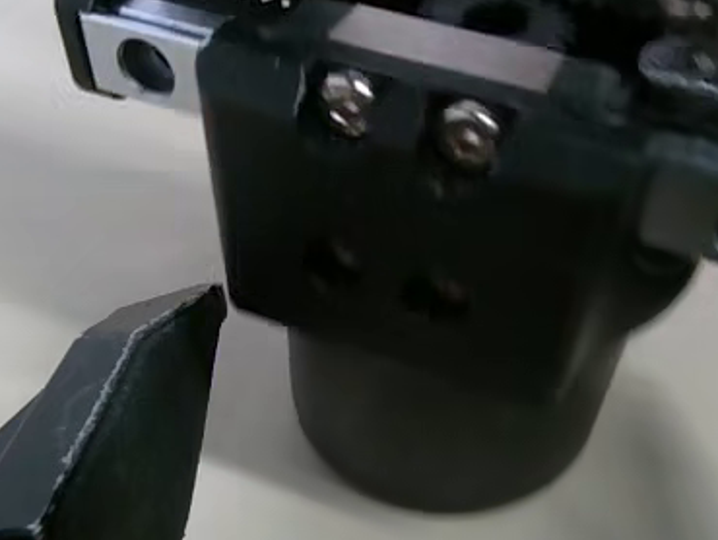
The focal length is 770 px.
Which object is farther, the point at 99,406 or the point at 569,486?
the point at 569,486

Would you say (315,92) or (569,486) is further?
(569,486)

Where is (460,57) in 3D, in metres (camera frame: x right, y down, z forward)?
(0.008, -0.018, 0.063)

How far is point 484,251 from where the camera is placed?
0.211 ft

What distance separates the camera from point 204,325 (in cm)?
9.5

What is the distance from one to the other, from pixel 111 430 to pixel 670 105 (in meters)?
0.055

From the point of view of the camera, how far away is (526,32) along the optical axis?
0.078 m

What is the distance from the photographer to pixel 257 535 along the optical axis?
0.346 feet

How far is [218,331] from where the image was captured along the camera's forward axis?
0.101 m

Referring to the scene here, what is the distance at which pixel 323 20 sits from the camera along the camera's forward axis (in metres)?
0.067

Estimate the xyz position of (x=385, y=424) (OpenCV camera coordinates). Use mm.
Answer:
(3, 19, 95)

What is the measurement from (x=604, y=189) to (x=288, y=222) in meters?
0.029

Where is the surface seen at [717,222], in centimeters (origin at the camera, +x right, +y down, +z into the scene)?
(3.0, -0.4, 6.2)

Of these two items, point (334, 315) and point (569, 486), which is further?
point (569, 486)

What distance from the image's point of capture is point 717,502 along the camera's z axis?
107 mm

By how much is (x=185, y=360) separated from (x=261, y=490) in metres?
0.030

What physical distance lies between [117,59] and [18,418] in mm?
36

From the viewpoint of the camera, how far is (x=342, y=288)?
0.242ft

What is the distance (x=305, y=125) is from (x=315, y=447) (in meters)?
0.061

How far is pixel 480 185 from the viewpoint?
0.061m
